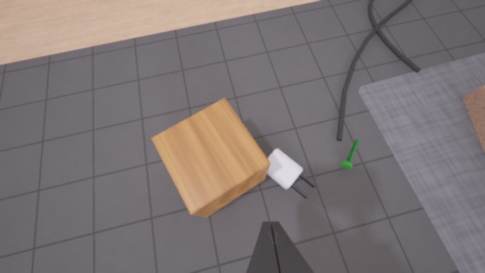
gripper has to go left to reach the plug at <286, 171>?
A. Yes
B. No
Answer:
B
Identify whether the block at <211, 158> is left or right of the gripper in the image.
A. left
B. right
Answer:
A
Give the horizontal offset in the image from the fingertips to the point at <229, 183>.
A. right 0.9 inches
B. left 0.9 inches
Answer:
B
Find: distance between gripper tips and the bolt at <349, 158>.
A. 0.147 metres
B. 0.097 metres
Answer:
A
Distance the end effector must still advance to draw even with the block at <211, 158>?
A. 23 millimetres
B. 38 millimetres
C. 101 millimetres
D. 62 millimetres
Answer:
D
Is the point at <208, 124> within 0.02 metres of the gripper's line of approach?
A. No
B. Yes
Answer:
A
